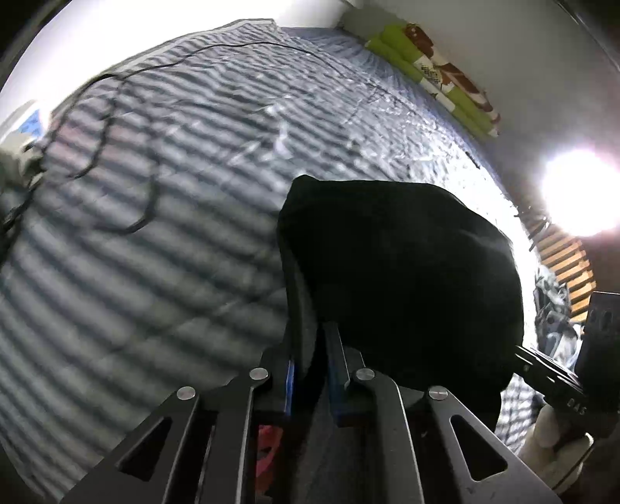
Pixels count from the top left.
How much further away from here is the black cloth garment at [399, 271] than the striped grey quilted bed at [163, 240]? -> Around 0.021 meters
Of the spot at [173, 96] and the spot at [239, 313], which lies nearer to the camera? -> The spot at [239, 313]
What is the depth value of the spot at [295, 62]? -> Around 0.306 meters
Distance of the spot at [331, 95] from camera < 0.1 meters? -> Nope
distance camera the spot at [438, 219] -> Around 0.173 meters
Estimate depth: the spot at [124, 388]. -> Around 0.086 meters
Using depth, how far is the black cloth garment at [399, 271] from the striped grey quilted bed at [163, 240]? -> Around 0.150 meters
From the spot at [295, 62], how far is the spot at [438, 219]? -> Around 0.365 meters
